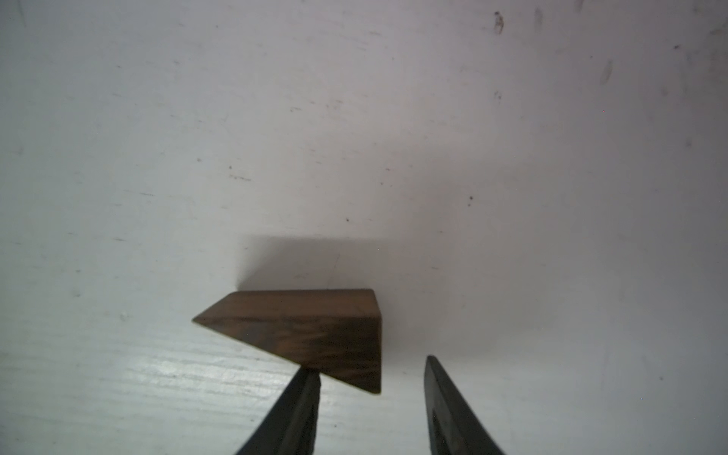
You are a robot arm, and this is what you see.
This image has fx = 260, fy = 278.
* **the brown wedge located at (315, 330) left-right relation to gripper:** left
